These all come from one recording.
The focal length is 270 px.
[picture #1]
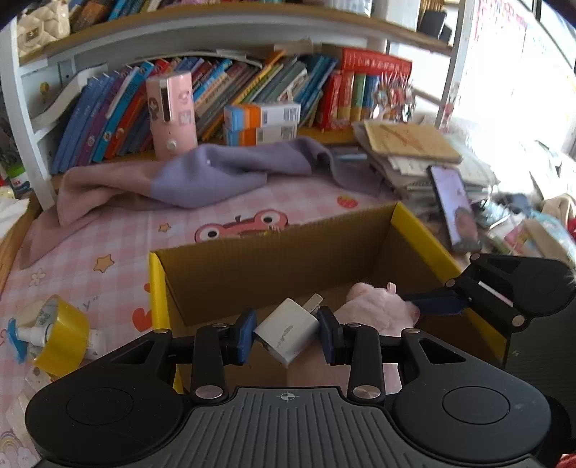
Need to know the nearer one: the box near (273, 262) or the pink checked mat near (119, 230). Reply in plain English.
Checking the box near (273, 262) against the pink checked mat near (119, 230), the one with less depth is the box.
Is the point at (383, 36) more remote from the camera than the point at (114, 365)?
Yep.
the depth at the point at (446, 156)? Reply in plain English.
The camera's distance to the point at (446, 156) comes out to 41.4 cm.
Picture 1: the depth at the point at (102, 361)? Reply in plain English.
The range from the camera to the point at (102, 361) is 6.3 cm.
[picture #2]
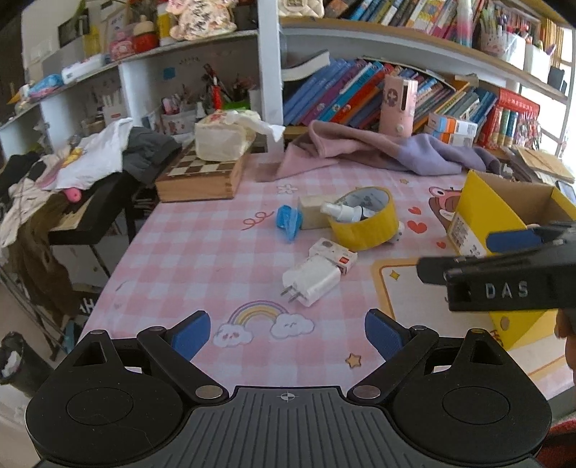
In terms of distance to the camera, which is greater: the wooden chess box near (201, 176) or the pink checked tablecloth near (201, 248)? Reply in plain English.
As for the wooden chess box near (201, 176) and the pink checked tablecloth near (201, 248), the farther away is the wooden chess box.
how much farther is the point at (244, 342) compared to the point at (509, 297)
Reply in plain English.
The difference in camera distance, the point at (244, 342) minus the point at (509, 297), is 16.9 cm.
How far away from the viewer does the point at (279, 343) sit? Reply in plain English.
From the lens, the point at (279, 343) is about 25.6 cm away.
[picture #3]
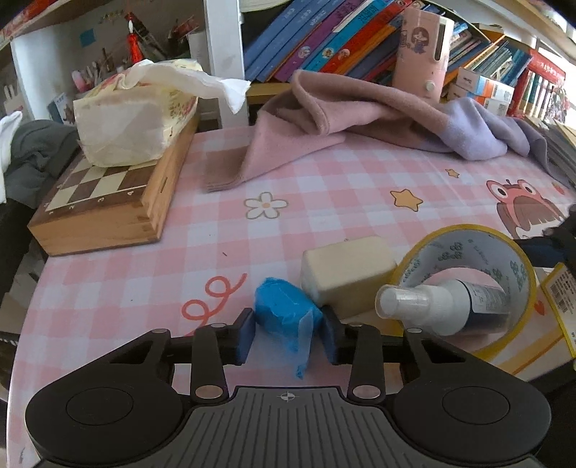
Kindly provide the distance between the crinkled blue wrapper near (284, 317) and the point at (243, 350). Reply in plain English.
The Euclidean distance from the crinkled blue wrapper near (284, 317) to the point at (243, 350) measures 3.0 cm.
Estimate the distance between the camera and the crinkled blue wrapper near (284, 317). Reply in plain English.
The camera's distance to the crinkled blue wrapper near (284, 317) comes out to 13.0 cm.
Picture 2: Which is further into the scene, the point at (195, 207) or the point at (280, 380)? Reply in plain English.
Of the two, the point at (195, 207) and the point at (280, 380), the farther is the point at (195, 207).
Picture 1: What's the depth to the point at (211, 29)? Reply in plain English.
The scene depth at the point at (211, 29) is 44.2 cm.
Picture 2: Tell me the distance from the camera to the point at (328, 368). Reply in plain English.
The scene depth at the point at (328, 368) is 23.4 cm.
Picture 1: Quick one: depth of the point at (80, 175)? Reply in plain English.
From the lens, the point at (80, 175) is about 34.4 cm away.
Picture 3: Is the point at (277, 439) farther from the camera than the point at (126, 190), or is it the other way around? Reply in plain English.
Of the point at (277, 439) and the point at (126, 190), the camera is farther from the point at (126, 190).
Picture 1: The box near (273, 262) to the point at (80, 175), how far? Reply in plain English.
The direct distance between the box near (273, 262) and the point at (80, 175) works out to 38.2 cm.
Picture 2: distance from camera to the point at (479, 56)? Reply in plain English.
From where the picture was taken, the point at (479, 56) is about 41.1 cm away.
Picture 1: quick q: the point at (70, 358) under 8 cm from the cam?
Nope.
